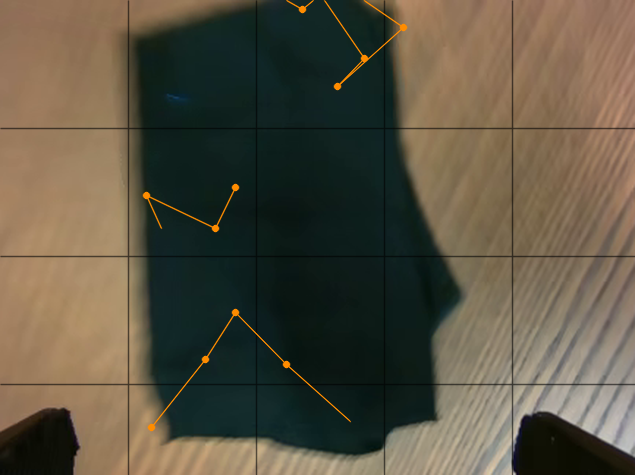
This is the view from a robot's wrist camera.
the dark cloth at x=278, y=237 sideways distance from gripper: left 1 centimetre
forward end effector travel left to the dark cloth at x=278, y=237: 15 centimetres
